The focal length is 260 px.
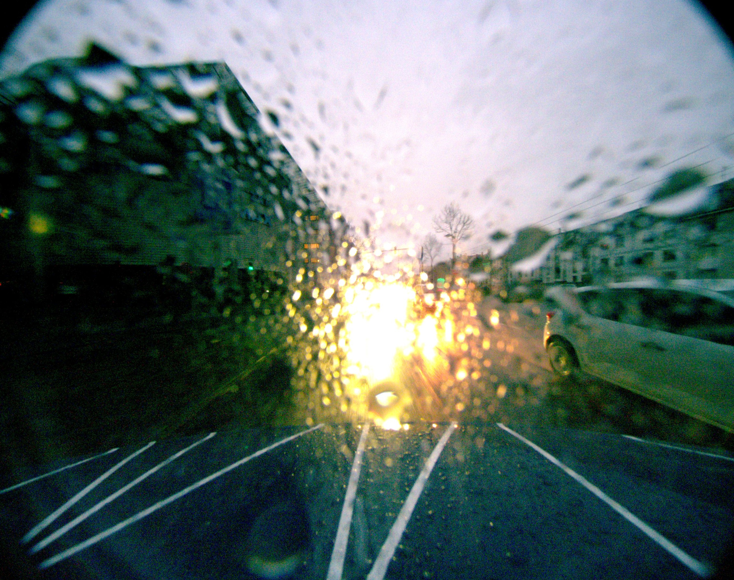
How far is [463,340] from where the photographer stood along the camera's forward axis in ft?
25.5

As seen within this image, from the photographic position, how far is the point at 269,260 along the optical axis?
34.6 metres

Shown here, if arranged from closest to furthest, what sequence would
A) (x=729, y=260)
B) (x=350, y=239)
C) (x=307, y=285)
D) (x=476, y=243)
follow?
(x=476, y=243) → (x=350, y=239) → (x=729, y=260) → (x=307, y=285)

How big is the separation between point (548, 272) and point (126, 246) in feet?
251

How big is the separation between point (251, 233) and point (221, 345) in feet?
92.1

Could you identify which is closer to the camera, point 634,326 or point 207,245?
point 634,326

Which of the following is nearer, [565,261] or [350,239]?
[350,239]

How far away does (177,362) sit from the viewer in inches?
208

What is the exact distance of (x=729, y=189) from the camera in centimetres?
3164

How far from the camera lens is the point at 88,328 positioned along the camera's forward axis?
9.61 m

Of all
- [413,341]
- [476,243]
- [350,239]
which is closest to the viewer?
[413,341]

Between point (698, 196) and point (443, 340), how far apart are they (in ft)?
174

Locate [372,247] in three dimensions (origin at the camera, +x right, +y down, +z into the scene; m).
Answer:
(0.41, -4.91, 28.13)

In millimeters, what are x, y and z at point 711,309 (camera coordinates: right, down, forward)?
(4251, 199, 3194)

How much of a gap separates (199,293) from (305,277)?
107 ft

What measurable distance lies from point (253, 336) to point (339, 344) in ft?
10.7

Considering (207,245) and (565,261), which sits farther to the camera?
(565,261)

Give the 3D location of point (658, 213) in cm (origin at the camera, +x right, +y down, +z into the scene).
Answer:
(4247, -1155, 3771)

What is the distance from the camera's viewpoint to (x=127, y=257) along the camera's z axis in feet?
80.3

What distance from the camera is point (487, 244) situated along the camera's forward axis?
76.7 feet

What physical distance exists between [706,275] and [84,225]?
223 ft

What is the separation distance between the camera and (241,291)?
2370 centimetres

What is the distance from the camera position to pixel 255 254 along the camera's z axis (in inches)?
1269
